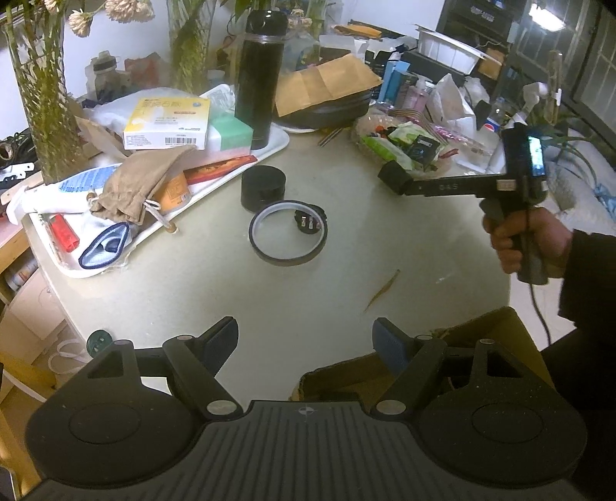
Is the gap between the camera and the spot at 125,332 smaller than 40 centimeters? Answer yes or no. yes
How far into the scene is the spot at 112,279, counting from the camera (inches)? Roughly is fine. It's 10 inches away.
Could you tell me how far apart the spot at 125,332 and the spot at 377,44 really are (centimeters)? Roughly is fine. Approximately 87 centimeters.
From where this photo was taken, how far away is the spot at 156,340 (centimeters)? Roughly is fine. 24 centimeters.
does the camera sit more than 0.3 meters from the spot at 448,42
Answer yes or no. yes
